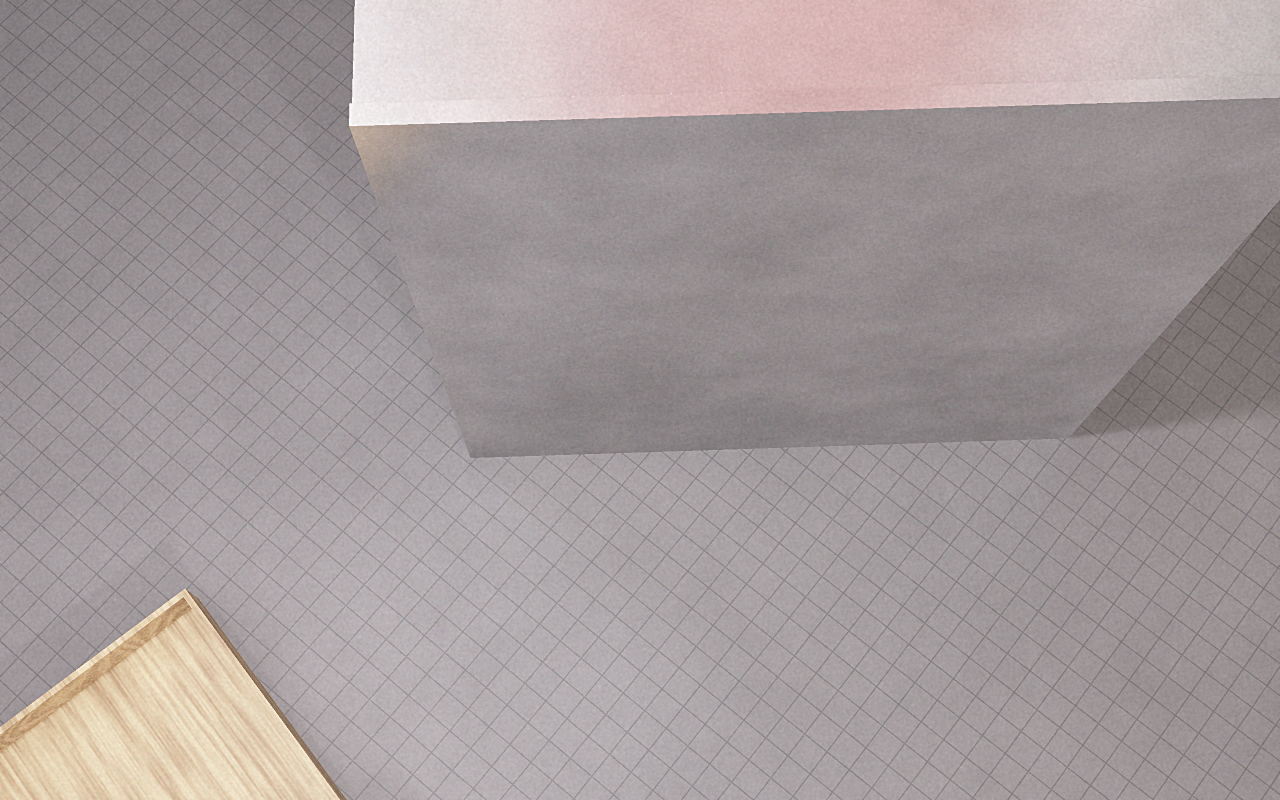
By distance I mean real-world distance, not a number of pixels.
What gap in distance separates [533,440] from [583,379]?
7.7 cm

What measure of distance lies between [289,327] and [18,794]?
0.22m

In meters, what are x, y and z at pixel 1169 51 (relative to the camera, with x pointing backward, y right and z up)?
(-0.390, 0.133, 0.087)

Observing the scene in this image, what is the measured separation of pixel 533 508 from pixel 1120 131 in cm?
32.3

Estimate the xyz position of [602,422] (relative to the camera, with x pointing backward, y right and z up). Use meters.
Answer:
(-0.617, -0.015, -0.009)

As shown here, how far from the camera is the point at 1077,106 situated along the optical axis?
1.266ft

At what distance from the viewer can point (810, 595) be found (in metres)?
0.64

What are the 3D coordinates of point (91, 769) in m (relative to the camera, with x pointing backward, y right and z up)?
(-0.613, -0.216, -0.146)

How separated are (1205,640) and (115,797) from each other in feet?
1.44

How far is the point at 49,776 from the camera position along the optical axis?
2.009 feet

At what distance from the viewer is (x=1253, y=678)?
628 millimetres

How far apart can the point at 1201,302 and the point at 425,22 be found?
41.8cm

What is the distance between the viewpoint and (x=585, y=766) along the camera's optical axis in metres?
0.62

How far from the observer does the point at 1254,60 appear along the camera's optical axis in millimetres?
389

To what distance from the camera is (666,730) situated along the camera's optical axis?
2.038 ft

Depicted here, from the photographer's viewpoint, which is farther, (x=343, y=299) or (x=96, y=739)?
(x=343, y=299)

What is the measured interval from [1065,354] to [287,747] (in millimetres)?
335

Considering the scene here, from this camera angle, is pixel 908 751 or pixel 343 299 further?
pixel 343 299

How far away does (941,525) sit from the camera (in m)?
0.65

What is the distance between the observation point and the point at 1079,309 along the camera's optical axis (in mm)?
517

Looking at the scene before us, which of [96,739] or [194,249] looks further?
[194,249]
